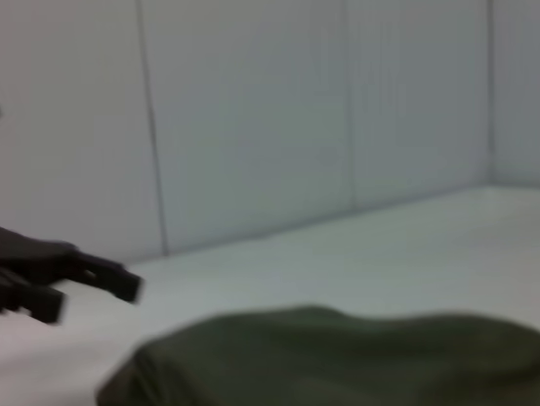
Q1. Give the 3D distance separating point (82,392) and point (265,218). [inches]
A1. 22.8

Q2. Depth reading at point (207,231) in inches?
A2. 38.2

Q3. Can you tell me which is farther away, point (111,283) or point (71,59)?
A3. point (71,59)

